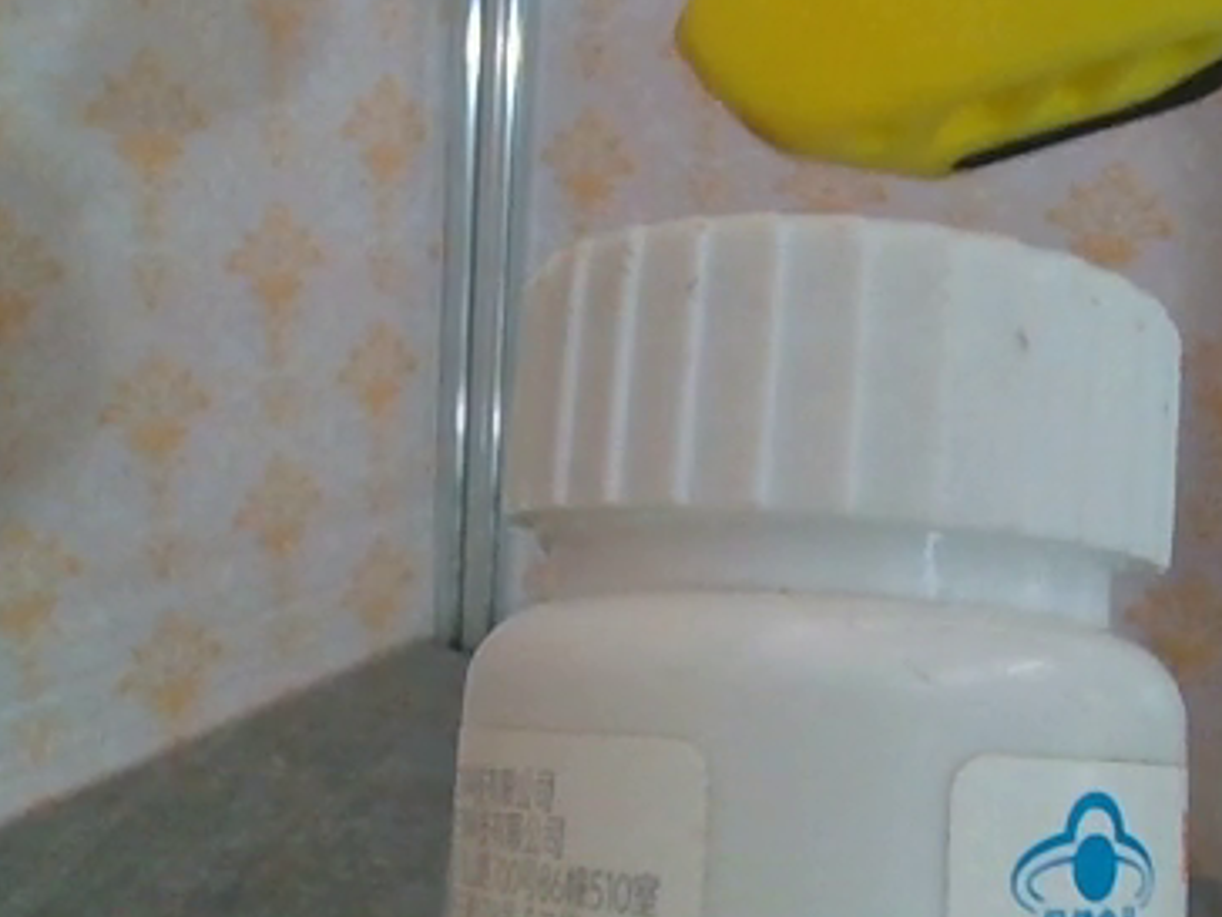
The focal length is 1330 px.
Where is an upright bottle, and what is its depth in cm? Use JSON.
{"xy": [820, 834], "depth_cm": 6.0}
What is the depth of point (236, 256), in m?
0.607
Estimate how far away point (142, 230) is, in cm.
55.9
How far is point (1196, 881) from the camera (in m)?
0.604
